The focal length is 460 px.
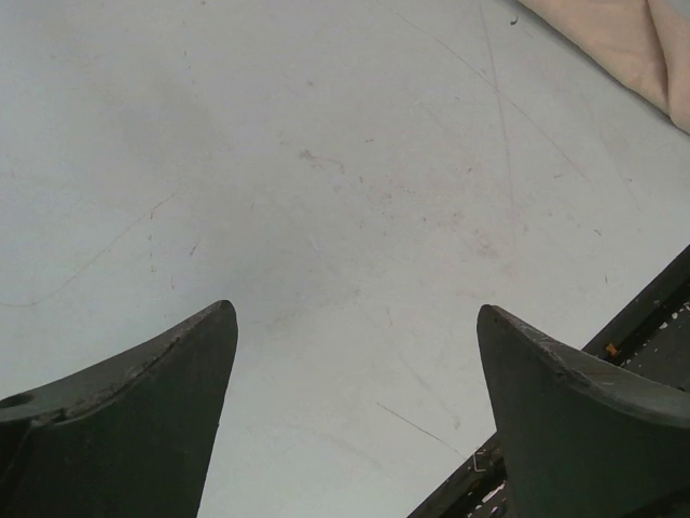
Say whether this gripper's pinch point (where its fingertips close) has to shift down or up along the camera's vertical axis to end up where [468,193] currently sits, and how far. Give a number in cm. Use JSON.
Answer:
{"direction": "up", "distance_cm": 7.4}

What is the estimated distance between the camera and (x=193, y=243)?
38.0 centimetres

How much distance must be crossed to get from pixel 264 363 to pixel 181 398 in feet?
0.835

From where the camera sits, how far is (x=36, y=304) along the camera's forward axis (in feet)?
1.211

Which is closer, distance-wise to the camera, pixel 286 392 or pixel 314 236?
pixel 286 392

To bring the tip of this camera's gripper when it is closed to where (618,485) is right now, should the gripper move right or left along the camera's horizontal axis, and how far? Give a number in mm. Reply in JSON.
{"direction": "right", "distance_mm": 38}

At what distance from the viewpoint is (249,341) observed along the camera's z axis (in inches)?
14.19

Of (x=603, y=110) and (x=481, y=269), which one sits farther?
(x=603, y=110)

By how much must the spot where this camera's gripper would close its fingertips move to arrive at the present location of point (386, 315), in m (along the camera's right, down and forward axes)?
(0.030, 0.026, 0.215)

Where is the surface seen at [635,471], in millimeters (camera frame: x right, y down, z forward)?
(41, 30, 63)

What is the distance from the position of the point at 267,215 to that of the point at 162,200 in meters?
0.090

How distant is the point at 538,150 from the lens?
39.9 centimetres

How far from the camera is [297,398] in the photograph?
349mm

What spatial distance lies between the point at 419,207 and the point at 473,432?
181 millimetres

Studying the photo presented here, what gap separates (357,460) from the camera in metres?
0.338

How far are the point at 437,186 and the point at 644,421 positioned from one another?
34.3cm

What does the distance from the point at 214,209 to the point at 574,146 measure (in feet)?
1.035

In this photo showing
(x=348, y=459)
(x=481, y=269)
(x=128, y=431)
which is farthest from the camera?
(x=481, y=269)

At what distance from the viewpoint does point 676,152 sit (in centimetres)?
39.7

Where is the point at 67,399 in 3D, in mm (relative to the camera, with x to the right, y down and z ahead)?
(-45, 23, 75)

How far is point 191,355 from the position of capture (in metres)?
0.113

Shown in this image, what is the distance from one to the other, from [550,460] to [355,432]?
0.269 meters

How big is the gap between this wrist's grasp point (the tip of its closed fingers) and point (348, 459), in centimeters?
22.8

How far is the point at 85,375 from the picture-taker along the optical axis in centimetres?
9.0

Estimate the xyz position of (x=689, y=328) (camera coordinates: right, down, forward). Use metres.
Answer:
(0.274, 0.055, 0.358)

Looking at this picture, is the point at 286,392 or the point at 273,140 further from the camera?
the point at 273,140

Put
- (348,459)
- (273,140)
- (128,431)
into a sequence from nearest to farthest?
(128,431) < (348,459) < (273,140)
